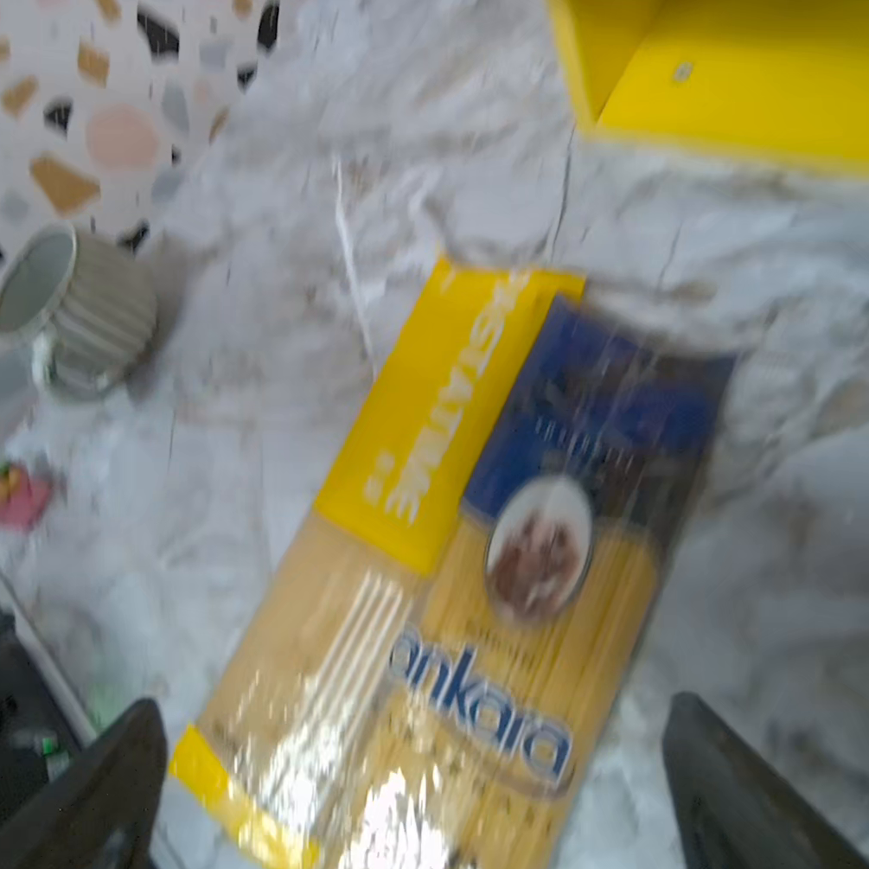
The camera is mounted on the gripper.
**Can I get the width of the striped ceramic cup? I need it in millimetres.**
108 mm

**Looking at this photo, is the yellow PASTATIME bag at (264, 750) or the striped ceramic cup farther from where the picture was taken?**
the striped ceramic cup

